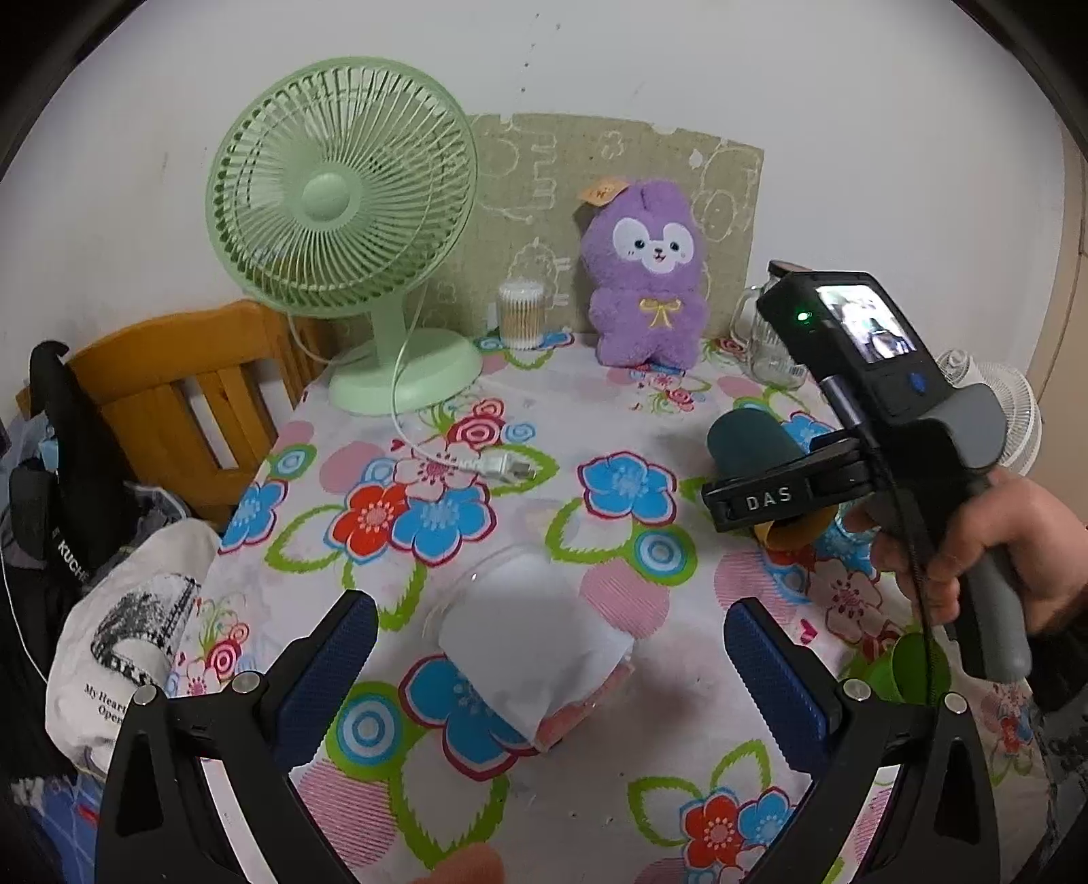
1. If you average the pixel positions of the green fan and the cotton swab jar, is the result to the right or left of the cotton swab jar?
left
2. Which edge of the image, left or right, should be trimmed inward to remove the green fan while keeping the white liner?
left
